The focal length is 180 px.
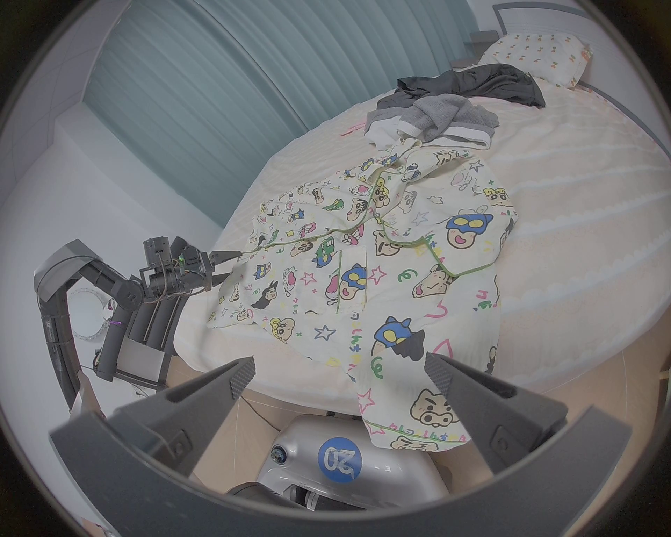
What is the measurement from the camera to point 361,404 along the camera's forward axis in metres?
0.16

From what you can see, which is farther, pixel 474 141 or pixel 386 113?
pixel 386 113

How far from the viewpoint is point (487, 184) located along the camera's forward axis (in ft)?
0.62

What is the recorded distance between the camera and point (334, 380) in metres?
0.19

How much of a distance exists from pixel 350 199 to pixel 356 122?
61.6 cm

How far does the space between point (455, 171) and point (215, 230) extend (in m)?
2.72

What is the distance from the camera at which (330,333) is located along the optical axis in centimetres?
21.0

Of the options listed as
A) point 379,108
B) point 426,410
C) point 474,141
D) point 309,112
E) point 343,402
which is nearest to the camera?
point 426,410

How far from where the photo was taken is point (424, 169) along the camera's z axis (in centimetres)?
24.3

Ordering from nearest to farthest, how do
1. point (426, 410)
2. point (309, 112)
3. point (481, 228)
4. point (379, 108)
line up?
1. point (426, 410)
2. point (481, 228)
3. point (379, 108)
4. point (309, 112)

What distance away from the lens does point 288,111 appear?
115.0 cm

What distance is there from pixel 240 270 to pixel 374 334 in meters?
0.39

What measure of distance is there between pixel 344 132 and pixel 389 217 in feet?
2.11

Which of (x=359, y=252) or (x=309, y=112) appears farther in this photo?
(x=309, y=112)

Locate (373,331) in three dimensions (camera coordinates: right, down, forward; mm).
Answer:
(40, 65, 181)

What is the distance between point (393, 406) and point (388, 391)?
16 millimetres

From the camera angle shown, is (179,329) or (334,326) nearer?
(334,326)

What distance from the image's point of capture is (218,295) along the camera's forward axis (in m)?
0.42

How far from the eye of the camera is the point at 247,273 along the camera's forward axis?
40.0 centimetres

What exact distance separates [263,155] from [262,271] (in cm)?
165.4

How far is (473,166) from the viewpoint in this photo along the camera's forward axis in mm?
210

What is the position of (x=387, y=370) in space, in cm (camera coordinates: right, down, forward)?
(5.1, 9.9, 15.8)

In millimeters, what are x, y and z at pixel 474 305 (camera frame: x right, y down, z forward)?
(124, 32, 134)
